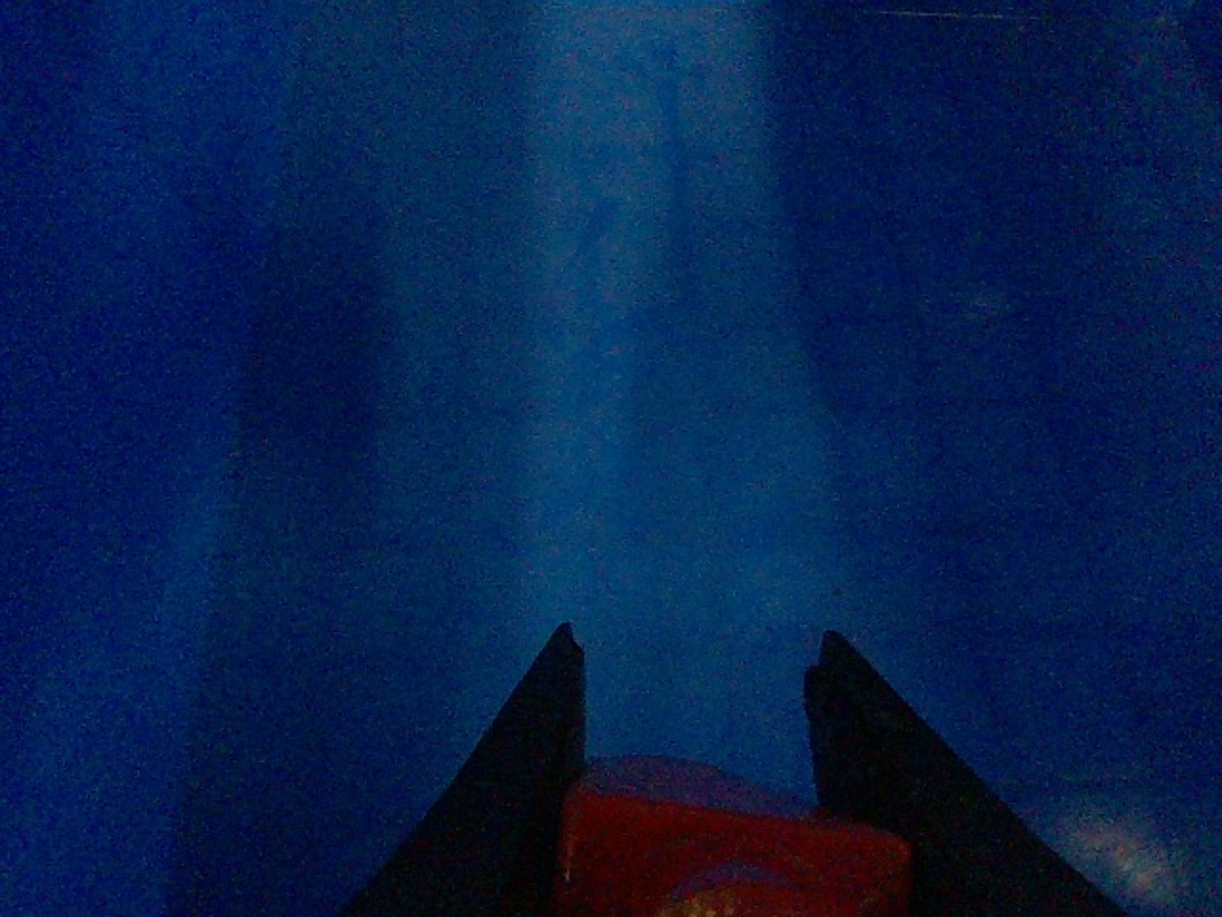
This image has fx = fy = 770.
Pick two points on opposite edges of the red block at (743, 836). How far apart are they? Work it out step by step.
Real span ≈ 3.3 cm
Edge pixels: (562, 836), (898, 836)
Apparent span = 898 - 562 = 336 px
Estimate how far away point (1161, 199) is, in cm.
26.3
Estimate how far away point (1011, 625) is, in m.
0.206
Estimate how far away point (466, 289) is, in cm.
23.5
